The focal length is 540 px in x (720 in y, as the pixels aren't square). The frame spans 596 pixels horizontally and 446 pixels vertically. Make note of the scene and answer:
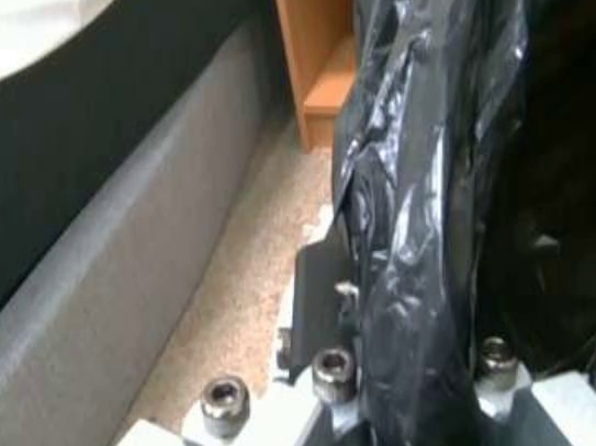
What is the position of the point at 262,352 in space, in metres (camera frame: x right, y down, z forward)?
(-0.040, 0.110, 0.605)

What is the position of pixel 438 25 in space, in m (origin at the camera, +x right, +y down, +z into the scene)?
(0.025, -0.026, 0.095)

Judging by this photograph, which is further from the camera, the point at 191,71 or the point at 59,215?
the point at 191,71

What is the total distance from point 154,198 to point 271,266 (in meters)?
0.166

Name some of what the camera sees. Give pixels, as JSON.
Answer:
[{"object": "liner", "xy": [428, 147]}]

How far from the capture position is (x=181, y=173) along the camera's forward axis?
0.654 meters

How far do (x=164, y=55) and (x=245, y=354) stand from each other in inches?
10.76

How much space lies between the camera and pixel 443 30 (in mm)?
94

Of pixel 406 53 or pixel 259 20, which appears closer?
pixel 406 53

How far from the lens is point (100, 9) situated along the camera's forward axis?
50.3 cm

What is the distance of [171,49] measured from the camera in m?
0.627

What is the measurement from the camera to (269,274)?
68.3cm

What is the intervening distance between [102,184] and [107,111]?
0.190 ft

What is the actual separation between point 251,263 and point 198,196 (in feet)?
0.311

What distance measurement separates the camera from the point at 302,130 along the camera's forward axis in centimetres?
83.5

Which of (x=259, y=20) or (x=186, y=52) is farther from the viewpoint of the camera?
(x=259, y=20)

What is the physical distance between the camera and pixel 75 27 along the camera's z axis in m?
0.481

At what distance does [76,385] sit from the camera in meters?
0.519
